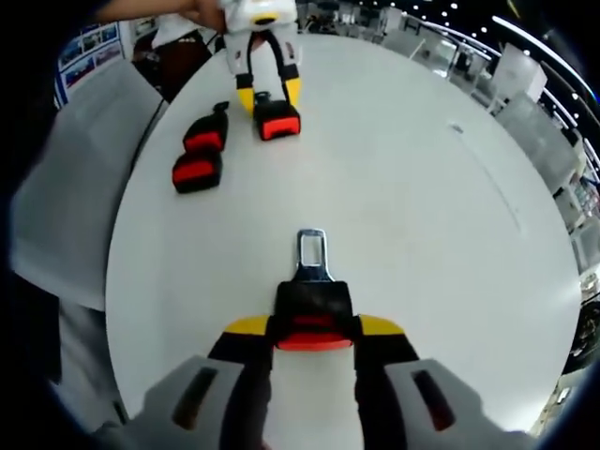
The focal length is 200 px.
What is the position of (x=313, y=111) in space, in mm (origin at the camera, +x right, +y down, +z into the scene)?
(10, -177, 259)

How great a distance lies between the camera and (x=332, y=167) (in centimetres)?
20.1

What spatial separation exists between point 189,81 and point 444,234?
69.1cm

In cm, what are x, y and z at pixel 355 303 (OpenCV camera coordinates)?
(3.7, 5.5, 13.8)

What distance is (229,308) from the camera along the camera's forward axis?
0.131 meters

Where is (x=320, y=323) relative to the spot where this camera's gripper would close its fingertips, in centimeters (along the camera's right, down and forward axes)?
(0.4, -0.6, -1.8)

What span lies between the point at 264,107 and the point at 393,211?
195 millimetres

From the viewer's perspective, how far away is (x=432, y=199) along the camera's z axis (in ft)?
0.623

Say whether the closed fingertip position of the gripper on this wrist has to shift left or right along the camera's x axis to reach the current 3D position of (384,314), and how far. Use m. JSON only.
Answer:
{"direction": "right", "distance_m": 0.056}

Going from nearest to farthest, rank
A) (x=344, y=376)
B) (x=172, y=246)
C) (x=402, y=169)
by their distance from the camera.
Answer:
1. (x=344, y=376)
2. (x=172, y=246)
3. (x=402, y=169)

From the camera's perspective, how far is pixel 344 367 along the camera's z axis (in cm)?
11.4

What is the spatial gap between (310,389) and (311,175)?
0.619 ft

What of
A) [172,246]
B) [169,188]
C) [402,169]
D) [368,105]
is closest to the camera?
[172,246]

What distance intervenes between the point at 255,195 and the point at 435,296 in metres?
0.189

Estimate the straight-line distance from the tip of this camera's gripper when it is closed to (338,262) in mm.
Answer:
50

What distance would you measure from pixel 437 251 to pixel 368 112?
23.8 cm

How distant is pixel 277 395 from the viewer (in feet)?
0.337

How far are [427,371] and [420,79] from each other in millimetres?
823

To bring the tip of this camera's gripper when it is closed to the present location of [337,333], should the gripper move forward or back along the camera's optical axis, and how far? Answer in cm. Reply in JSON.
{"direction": "back", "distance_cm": 2.0}

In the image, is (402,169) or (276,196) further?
(402,169)

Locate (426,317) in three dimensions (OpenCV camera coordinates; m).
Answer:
(0.099, 0.073, 0.131)

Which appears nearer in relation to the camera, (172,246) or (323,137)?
(172,246)

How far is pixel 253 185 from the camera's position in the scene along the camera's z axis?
0.609 ft

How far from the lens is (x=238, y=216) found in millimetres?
169

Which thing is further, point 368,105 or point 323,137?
point 368,105

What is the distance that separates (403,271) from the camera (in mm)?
150

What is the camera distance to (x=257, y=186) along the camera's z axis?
0.608 feet
